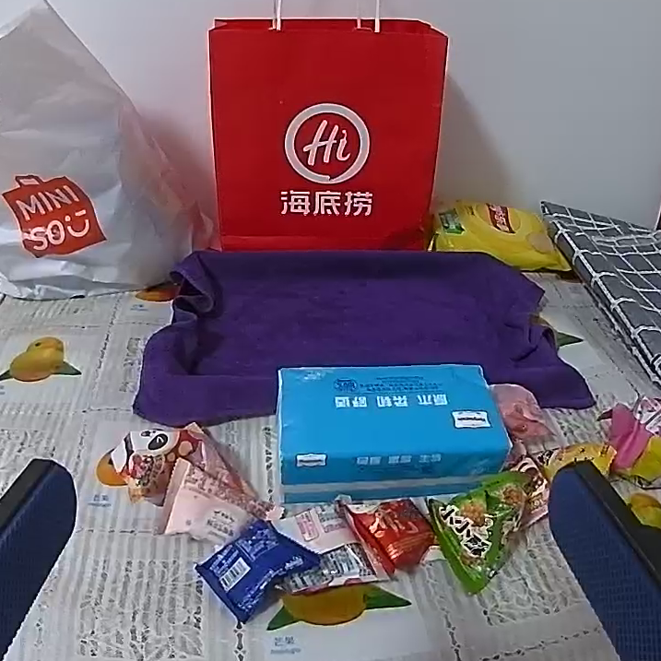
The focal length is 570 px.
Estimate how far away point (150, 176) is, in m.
0.547
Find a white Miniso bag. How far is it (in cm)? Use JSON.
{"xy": [53, 176], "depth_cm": 48.5}
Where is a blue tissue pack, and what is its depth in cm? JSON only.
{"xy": [360, 430], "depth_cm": 36.1}
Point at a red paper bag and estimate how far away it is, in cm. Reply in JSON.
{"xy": [324, 113], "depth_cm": 53.0}
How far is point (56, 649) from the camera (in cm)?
26.6
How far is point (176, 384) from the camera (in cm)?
42.9
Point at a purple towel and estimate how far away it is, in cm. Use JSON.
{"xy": [248, 313], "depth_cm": 56.1}
